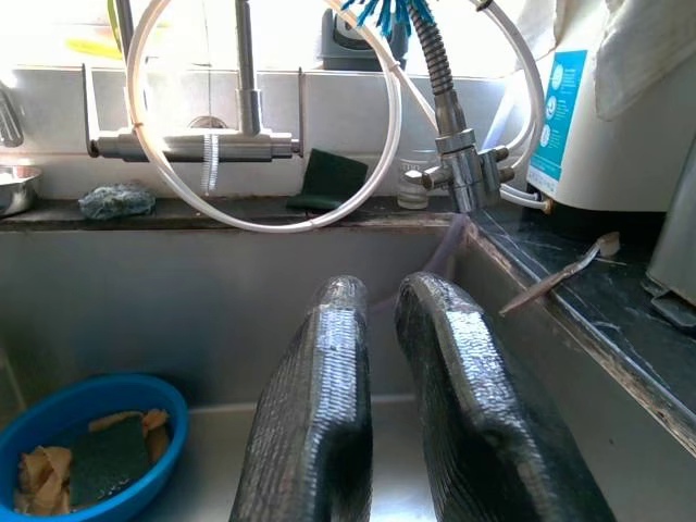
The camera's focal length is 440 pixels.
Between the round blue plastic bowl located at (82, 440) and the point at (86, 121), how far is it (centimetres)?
29.7
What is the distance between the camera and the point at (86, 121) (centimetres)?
36.9
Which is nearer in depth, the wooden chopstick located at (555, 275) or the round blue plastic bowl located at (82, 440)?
wooden chopstick
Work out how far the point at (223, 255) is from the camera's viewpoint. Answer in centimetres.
41.1
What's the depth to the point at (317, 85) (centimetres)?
41.3
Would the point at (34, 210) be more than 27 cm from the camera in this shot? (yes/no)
Yes.
